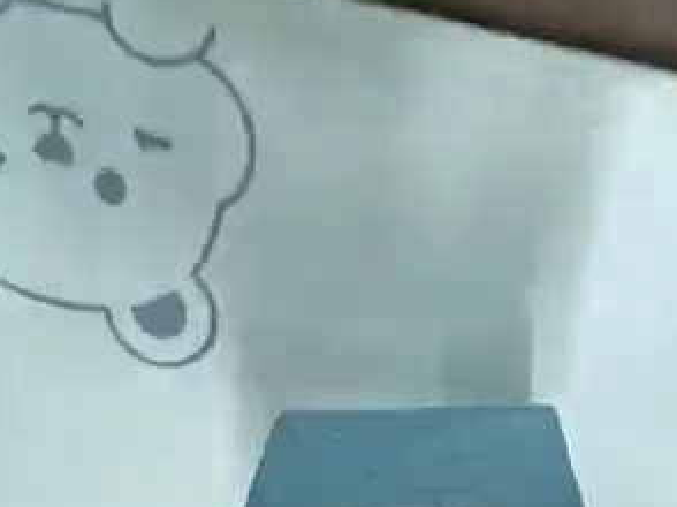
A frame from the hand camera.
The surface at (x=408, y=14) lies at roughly 19.2 cm from the camera.
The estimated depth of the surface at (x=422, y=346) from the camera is 21.6 cm.
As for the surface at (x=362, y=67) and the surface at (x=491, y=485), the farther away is the surface at (x=362, y=67).
